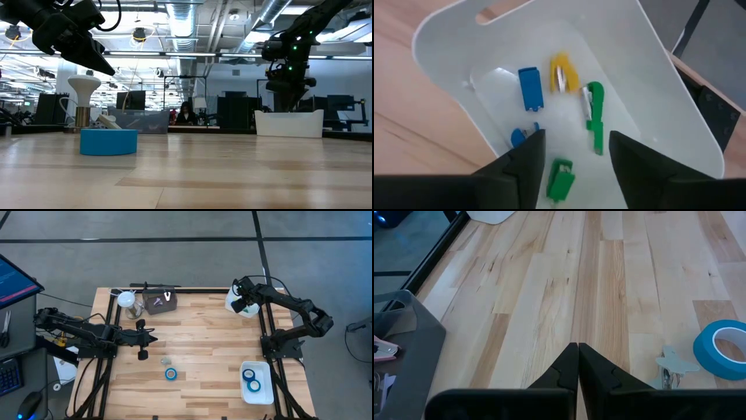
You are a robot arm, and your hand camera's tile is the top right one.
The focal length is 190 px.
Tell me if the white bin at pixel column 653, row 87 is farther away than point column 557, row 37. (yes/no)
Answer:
No.
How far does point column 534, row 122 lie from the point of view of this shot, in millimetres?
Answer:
Around 193 millimetres.
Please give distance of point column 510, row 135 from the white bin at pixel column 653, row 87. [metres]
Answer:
Around 0.137 metres.
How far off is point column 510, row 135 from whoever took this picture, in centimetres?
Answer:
Around 18.7 centimetres.
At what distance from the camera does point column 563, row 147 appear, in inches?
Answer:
Around 7.8 inches.
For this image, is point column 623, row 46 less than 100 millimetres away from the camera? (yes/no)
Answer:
No.
